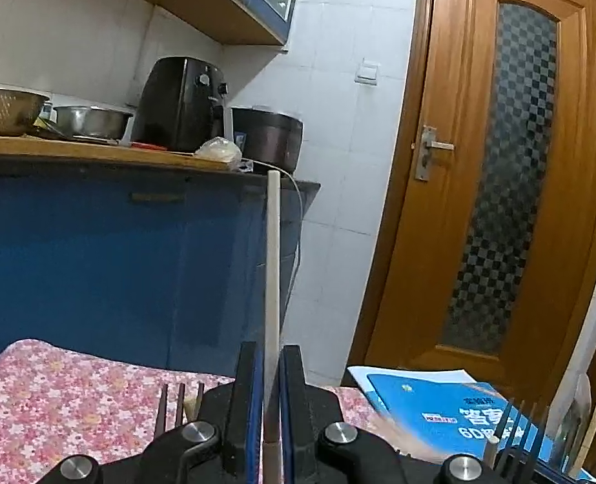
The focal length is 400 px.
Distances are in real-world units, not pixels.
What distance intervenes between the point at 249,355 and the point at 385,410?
322 millimetres

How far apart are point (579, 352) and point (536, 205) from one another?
58.4 cm

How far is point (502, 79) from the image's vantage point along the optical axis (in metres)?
1.168

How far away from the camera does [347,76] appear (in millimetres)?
1408

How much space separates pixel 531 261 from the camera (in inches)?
48.19

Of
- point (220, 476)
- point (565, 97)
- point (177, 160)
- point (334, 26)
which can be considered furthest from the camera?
point (334, 26)

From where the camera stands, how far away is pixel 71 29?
0.846 meters

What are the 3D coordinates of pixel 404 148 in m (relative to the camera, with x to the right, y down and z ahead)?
(0.369, -0.322, 1.314)

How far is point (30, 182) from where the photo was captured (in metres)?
0.409

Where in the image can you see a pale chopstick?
(273, 290)

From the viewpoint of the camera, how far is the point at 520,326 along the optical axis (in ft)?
4.115

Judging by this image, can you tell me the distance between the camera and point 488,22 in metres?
1.136

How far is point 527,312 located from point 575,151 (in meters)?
0.602

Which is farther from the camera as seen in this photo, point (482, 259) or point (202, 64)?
point (482, 259)

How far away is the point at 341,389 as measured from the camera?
426 millimetres

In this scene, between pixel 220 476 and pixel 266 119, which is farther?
pixel 266 119

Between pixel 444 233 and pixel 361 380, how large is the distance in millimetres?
936

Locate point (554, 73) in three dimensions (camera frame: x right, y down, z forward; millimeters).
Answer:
(929, -609, 1121)
